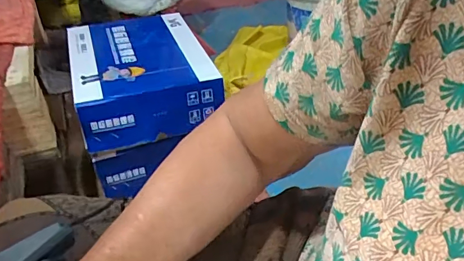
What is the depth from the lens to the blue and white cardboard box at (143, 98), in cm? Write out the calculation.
Opposite edges: (73, 103), (221, 74)
True size across the view ≈ 35.4 cm
Size in pixels = √((221 - 73)² + (103 - 74)²) = 151 px
Focal length ≈ 420 px
Distance = focal length × true size / size in pixels = 420 × 35.4 / 151 = 98.5 cm
